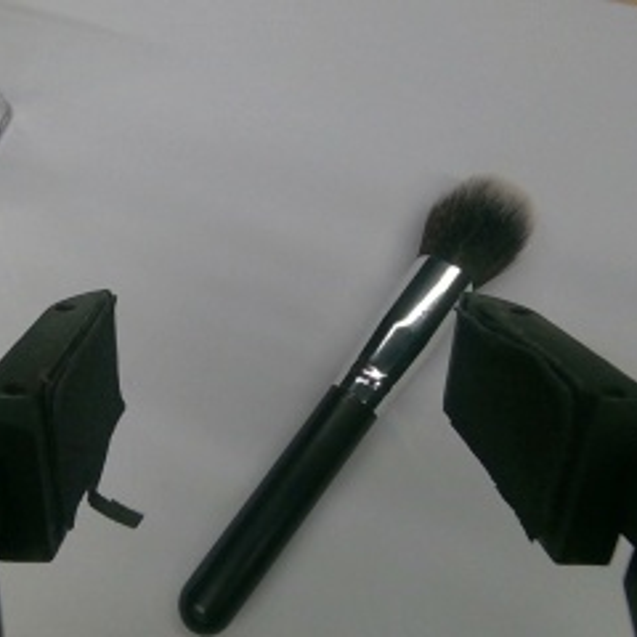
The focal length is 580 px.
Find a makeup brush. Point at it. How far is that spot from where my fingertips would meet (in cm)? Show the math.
Where the fingertips would meet: pixel (283, 362), depth ≈ 11.2 cm
Makeup brush: pixel (479, 221), depth ≈ 17.6 cm
Forward = object depth - fingertip depth = 17.6 - 11.2 = 6.4 cm
Right of the fingertips ≈ 6.5 cm
Down from the fingertips ≈ -3.8 cm
Total distance = √(forward² + right² + down²) = √(6.4² + 6.5² + (-3.8)²) = 9.9 cm
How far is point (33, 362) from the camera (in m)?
0.078
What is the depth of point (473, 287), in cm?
18.1
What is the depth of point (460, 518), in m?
0.172
